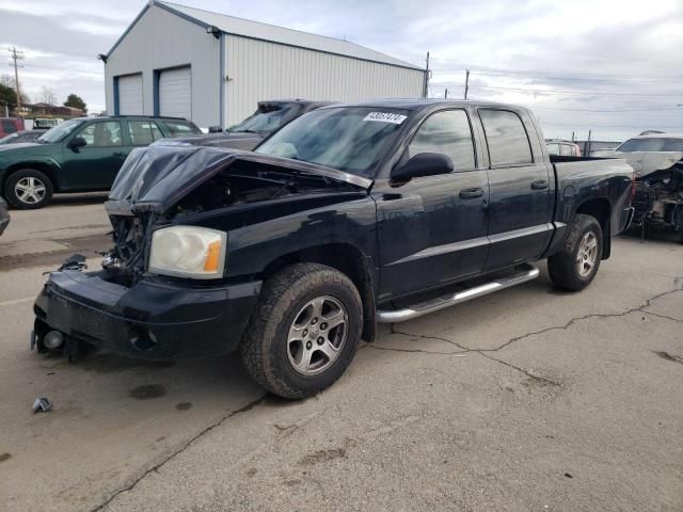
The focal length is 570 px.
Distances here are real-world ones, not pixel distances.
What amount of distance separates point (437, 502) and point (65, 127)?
1159cm

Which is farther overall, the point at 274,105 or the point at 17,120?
the point at 17,120

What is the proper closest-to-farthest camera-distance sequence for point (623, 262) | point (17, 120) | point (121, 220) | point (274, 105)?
point (121, 220)
point (623, 262)
point (274, 105)
point (17, 120)

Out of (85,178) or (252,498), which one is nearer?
(252,498)

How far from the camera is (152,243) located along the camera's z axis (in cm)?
314

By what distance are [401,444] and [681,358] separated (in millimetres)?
2656

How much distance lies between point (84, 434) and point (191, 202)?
1389mm

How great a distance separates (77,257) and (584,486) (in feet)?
11.7

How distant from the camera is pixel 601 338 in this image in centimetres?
475

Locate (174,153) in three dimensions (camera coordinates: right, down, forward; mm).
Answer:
(-1035, -638, 3527)

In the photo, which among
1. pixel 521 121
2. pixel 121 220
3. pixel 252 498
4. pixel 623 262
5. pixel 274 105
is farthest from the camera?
pixel 274 105

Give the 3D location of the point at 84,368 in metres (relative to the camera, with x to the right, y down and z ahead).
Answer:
(-1.76, 0.77, 3.89)

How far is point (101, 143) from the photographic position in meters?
11.7

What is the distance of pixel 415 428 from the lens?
3199mm

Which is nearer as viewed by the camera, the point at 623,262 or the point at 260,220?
the point at 260,220

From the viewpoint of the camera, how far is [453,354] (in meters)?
4.29

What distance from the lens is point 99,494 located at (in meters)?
2.58

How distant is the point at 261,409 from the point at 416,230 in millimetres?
1582

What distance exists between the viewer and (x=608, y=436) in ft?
10.4

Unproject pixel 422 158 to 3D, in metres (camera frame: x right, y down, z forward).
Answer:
(0.53, -0.65, 3.77)

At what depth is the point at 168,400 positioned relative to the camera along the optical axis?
3498mm

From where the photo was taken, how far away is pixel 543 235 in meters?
5.26

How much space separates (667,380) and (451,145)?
2.28 m
